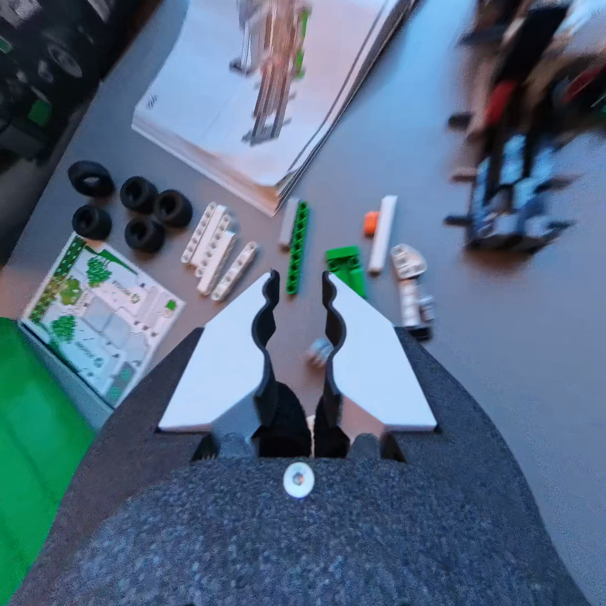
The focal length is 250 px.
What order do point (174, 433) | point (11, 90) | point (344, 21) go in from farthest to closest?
point (11, 90) → point (344, 21) → point (174, 433)

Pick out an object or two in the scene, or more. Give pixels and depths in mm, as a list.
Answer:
- green box (32,426): 190 mm
- long green beam (297,247): 196 mm
- green block (346,267): 188 mm
- sticker sheet (98,311): 233 mm

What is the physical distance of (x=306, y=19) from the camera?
0.20 meters

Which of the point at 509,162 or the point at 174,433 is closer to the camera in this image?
the point at 174,433

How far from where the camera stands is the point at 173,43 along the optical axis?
0.795ft

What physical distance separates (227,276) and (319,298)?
2.97 inches

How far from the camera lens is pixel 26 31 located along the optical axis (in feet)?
0.66

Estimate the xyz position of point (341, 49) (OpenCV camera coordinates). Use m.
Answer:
(0.029, -0.190, 0.191)

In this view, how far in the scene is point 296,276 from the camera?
0.19 meters

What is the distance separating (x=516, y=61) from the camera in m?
0.14

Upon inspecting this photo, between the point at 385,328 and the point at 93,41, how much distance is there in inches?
14.51

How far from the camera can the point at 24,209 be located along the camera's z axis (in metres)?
0.25

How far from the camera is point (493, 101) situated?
16.6cm

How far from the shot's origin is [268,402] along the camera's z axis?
72 millimetres

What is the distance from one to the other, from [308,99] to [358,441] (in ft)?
0.80

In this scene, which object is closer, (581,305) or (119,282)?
(581,305)

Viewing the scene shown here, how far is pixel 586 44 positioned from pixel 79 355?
0.40m

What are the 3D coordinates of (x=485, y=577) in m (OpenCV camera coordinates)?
(0.028, 0.042, 0.039)
